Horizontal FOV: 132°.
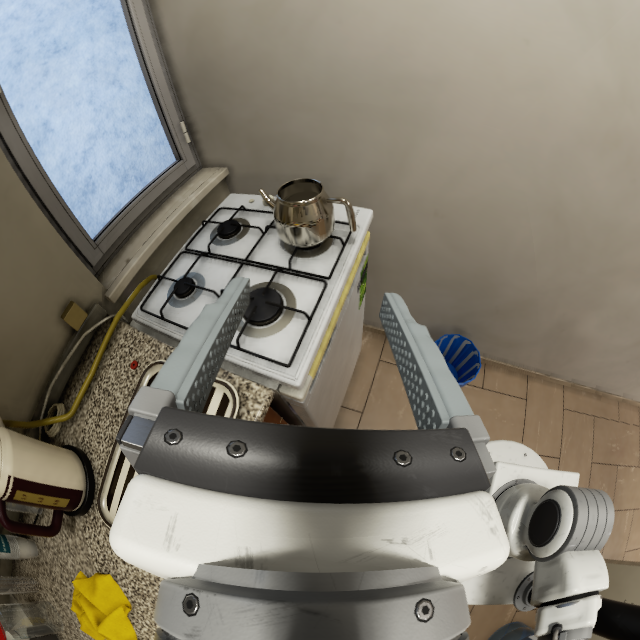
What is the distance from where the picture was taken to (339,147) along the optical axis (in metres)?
0.720

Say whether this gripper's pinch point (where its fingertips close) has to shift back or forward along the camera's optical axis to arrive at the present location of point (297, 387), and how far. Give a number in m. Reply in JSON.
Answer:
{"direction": "forward", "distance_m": 0.341}

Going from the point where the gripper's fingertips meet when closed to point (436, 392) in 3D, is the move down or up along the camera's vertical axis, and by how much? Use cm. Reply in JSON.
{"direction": "down", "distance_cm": 4.0}

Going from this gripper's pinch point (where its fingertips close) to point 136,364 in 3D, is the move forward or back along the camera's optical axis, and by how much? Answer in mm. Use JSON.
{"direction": "forward", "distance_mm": 365}

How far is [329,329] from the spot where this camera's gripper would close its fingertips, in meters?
0.450

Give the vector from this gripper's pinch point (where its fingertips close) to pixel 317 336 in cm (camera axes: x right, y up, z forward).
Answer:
(-0.3, -4.7, 38.5)

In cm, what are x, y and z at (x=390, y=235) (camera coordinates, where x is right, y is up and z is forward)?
(25.2, 30.2, 94.2)

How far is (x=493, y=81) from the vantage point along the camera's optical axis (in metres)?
0.385

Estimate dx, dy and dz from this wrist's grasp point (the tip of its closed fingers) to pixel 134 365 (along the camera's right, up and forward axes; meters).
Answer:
(-0.421, -0.118, 0.364)

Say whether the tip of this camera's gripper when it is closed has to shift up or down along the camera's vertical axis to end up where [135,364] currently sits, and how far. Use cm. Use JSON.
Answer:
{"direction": "down", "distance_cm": 11.6}

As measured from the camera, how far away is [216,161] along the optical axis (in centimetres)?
90.1

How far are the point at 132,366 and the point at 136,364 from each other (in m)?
0.013

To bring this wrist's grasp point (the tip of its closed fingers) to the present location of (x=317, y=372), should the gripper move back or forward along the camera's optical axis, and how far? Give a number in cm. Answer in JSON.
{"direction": "forward", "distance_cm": 46.2}

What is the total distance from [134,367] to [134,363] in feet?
0.035

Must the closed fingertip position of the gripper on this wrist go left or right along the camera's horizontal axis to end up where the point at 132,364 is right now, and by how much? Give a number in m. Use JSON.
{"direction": "left", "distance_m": 0.429}

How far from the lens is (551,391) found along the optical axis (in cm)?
119.8

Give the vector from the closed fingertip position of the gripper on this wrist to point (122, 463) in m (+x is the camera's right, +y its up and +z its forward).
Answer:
(-0.399, -0.306, 0.244)

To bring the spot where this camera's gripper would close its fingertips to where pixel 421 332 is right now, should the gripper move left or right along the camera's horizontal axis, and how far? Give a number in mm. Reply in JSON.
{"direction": "right", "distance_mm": 51}

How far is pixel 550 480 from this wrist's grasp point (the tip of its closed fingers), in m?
0.546
